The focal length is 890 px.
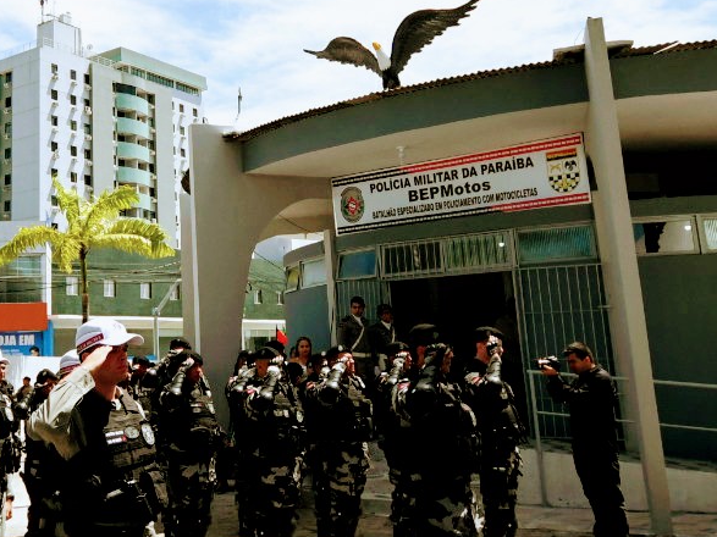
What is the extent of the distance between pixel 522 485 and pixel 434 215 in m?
3.77

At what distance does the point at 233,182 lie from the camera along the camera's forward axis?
14.1 m

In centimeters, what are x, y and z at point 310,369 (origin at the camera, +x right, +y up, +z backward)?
(-66, -120, -1123)

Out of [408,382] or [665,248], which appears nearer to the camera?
[408,382]

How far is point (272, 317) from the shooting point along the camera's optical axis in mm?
52925

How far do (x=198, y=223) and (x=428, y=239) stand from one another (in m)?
3.67

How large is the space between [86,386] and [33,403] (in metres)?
5.39

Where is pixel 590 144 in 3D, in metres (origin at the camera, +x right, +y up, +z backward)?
(2.92, 1.68, -12.28)

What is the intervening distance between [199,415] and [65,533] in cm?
349

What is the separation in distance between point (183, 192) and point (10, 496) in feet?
26.8

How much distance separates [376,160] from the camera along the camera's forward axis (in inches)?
545

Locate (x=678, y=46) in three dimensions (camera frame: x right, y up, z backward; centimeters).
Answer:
(369, 269, -1122)

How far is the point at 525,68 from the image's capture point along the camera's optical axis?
11569 millimetres

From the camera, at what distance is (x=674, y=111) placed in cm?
1223

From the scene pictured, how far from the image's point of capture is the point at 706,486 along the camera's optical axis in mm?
12213

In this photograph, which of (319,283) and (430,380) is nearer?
(430,380)

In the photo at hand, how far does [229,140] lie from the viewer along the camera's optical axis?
13975mm

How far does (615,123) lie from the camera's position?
11159mm

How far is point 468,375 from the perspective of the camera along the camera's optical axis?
24.9 feet

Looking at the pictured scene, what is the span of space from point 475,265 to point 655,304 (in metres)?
2.45

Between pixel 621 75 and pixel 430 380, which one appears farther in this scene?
pixel 621 75

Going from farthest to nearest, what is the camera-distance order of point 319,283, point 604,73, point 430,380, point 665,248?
point 319,283, point 665,248, point 604,73, point 430,380

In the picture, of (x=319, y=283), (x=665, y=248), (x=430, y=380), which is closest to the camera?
(x=430, y=380)
